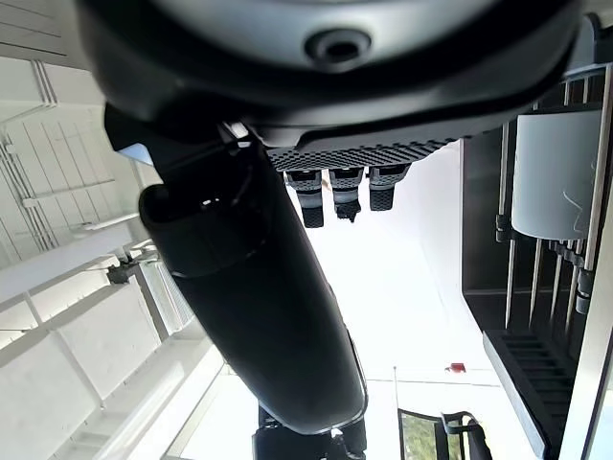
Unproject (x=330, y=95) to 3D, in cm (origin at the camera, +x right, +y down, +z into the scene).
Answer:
(0.4, -2.3, 4.7)

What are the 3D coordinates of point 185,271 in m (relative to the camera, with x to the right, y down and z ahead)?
(-0.025, 0.007, 0.061)

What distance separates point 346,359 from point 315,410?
0.016 m

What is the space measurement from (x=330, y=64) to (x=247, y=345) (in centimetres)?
6.0

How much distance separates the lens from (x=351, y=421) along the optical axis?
93 mm

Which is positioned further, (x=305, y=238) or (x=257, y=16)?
(x=305, y=238)

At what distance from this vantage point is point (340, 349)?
76mm

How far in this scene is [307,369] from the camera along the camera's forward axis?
0.238ft

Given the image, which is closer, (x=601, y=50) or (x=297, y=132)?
(x=297, y=132)

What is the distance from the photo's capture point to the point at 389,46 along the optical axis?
0.041m

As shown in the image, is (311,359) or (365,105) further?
(311,359)

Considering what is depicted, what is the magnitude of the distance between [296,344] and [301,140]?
4.7 centimetres

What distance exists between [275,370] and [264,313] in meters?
0.017

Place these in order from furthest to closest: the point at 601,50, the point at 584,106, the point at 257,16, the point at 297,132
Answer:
the point at 584,106 > the point at 601,50 > the point at 297,132 > the point at 257,16

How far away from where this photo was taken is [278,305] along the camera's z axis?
0.213 ft

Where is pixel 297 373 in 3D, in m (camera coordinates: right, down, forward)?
(-0.002, 0.034, 0.073)

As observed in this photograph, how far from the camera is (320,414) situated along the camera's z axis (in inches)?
3.14

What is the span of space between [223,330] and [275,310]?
0.014m

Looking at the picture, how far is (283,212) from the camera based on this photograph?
0.206 ft

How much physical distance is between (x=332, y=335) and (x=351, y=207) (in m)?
0.122

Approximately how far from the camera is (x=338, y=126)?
0.182 ft

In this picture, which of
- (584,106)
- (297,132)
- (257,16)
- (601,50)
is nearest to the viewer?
(257,16)

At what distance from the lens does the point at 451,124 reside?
56 millimetres
